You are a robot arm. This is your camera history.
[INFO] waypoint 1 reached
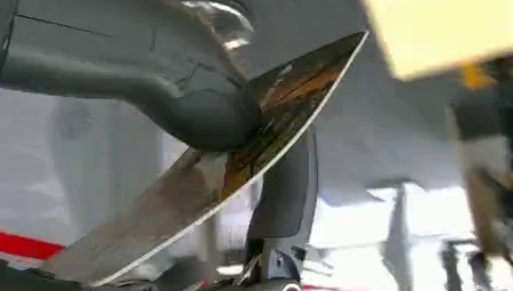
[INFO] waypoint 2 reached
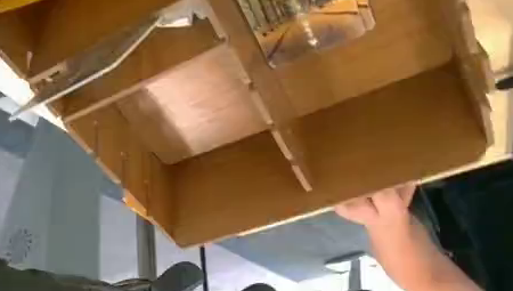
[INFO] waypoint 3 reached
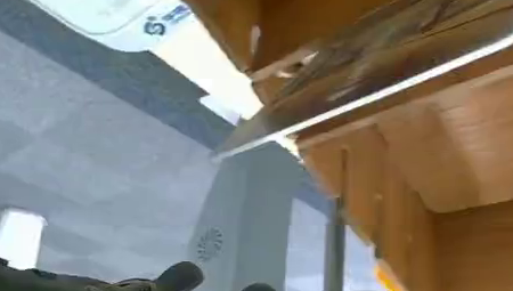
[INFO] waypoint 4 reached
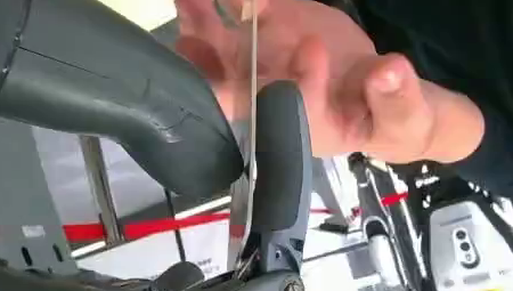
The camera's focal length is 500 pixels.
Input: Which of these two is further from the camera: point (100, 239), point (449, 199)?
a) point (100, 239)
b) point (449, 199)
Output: b
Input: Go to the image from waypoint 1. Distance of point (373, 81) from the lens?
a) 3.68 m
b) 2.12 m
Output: b
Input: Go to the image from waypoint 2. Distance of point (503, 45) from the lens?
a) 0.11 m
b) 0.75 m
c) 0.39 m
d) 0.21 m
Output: c
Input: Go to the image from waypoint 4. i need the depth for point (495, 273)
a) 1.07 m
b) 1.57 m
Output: b
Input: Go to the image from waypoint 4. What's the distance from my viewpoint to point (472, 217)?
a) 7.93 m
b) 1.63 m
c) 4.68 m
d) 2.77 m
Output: b
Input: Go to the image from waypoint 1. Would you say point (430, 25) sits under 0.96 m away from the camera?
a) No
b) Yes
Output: b
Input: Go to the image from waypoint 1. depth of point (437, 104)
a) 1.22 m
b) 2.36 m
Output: b
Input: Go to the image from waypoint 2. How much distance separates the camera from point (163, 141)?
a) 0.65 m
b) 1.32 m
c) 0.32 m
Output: c
